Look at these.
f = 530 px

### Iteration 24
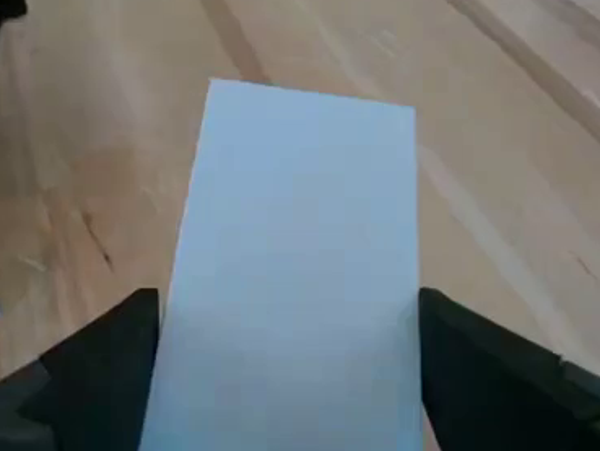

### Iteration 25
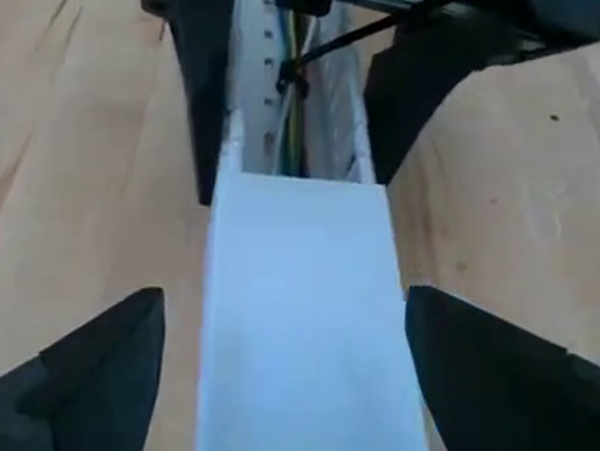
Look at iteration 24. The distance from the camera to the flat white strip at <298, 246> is 10.5 centimetres.
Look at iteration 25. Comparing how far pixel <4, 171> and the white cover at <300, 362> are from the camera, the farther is pixel <4, 171>.
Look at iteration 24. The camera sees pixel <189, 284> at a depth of 9.9 centimetres.
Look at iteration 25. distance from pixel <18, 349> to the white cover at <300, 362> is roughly 9.2 centimetres
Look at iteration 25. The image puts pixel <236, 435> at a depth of 11.1 centimetres.
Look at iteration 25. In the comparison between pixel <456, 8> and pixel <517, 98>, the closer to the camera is pixel <456, 8>.
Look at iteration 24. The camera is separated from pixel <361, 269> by 10.5 centimetres.
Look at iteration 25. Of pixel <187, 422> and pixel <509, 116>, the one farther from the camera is pixel <509, 116>.
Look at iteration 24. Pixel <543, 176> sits 20.8 centimetres from the camera.
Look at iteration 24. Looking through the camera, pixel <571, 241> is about 19.3 centimetres away.
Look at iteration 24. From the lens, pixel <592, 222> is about 19.8 centimetres away.
